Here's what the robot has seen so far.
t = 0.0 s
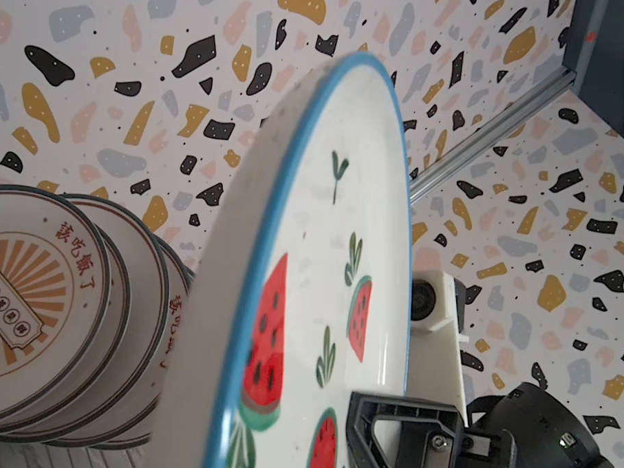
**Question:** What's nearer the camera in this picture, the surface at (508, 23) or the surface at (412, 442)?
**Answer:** The surface at (412, 442).

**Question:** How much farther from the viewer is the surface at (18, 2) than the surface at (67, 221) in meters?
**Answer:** 0.090 m.

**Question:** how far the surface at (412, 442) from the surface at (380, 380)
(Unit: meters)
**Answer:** 0.032 m.

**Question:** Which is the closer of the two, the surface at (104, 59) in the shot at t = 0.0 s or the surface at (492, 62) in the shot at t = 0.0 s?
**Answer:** The surface at (104, 59) in the shot at t = 0.0 s.

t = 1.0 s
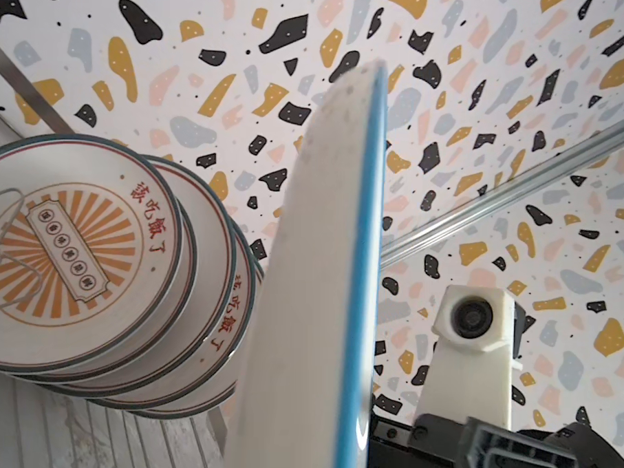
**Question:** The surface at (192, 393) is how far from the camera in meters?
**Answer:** 0.362 m.

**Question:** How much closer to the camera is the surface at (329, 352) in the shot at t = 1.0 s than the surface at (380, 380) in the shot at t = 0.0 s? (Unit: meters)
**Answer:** 0.152 m.

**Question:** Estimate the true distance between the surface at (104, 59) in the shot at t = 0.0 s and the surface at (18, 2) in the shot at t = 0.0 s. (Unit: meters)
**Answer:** 0.091 m.

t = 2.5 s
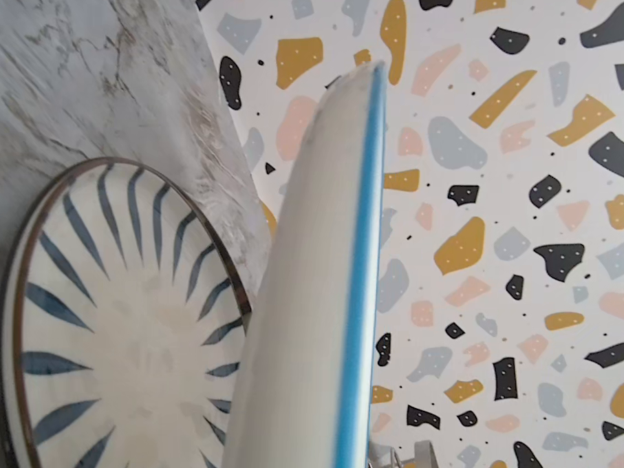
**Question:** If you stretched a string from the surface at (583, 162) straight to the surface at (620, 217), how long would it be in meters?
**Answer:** 0.063 m.

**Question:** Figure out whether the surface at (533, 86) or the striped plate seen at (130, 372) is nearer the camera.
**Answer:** The striped plate seen at (130, 372).

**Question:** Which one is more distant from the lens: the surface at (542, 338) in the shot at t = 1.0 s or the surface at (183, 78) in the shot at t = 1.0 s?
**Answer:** The surface at (542, 338) in the shot at t = 1.0 s.

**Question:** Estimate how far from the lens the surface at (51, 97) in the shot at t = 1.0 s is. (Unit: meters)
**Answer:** 0.475 m.

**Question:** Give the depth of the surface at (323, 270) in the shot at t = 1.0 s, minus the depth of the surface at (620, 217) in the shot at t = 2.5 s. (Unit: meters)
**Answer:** -0.422 m.

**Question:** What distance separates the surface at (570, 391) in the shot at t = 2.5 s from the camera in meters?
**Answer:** 0.549 m.

